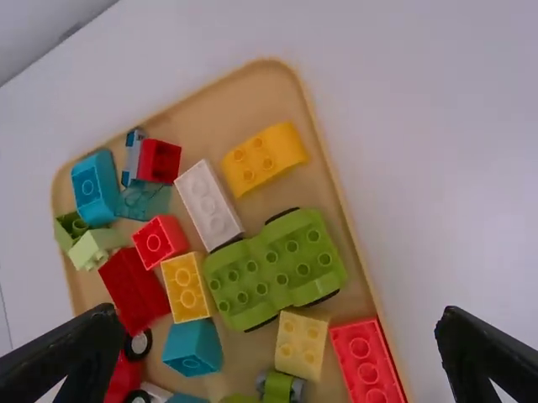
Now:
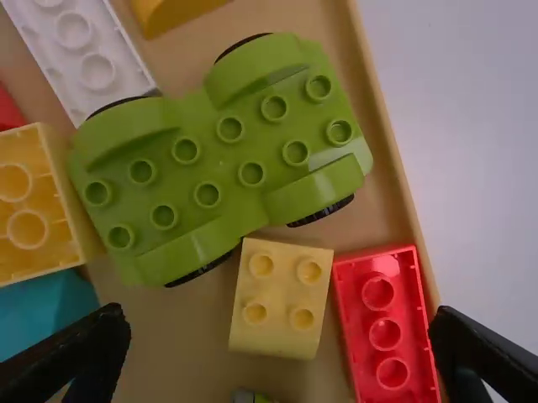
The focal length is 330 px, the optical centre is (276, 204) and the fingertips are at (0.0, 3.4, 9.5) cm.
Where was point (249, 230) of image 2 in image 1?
[282, 307]
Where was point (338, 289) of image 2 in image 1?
[334, 344]
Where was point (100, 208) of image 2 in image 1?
[215, 292]
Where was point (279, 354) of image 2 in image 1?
[298, 375]
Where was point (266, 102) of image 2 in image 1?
[287, 244]
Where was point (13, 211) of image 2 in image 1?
[183, 290]
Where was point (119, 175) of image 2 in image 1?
[223, 277]
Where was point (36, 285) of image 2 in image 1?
[190, 324]
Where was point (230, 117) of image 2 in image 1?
[271, 252]
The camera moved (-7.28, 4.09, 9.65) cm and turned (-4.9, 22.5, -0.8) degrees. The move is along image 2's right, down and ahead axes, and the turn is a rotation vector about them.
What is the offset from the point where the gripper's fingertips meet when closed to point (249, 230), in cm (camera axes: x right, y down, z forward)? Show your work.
Same point in image 1: (282, 307)
Lens distortion: small
With the camera's turn undone = (282, 307) rotated by (4.9, -22.5, 0.8) degrees = (146, 282)
Disparity in x = 146 - 249 = -103 px
Pixels from centre = 146 - 276 = -130 px
Depth = (focal length * move right - pixels from centre * move ahead) / disparity = (330 * (-7.28) - (-130) * 9.65) / (-103) = (-2402.4 - (-1254.5)) / (-103) = -1147.9 / (-103) = 11.1 cm
Right of the camera = (x - centre x) * depth / focal length = (249 - 276) * 11.1 / 330 = -0.9 cm
Down from the camera = (y - centre y) * depth / focal length = (230 - 204) * 11.1 / 330 = 0.9 cm
Offset = (right, down, depth) - fingertips = (-0.9, 0.9, 11.1) - (0.0, 3.4, 9.5) = (-0.9, -2.5, 1.6) cm
Would closing now pinch that exact spot? no
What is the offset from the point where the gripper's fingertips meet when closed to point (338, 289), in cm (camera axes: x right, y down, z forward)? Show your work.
Same point in image 1: (334, 344)
Lens distortion: small
With the camera's turn undone = (334, 344) rotated by (4.9, -22.5, 0.8) degrees = (201, 313)
Disparity in x = 201 - 338 = -137 px
Pixels from centre = 201 - 276 = -75 px
Depth = (focal length * move right - pixels from centre * move ahead) / disparity = (330 * (-7.28) - (-75) * 9.65) / (-137) = (-2402.4 - (-723.75)) / (-137) = -1678.65 / (-137) = 12.3 cm
Right of the camera = (x - centre x) * depth / focal length = (338 - 276) * 12.3 / 330 = 2.3 cm
Down from the camera = (y - centre y) * depth / focal length = (289 - 204) * 12.3 / 330 = 3.2 cm
Offset = (right, down, depth) - fingertips = (2.3, 3.2, 12.3) - (0.0, 3.4, 9.5) = (2.3, -0.2, 2.8) cm
Would closing now pinch that exact spot? no
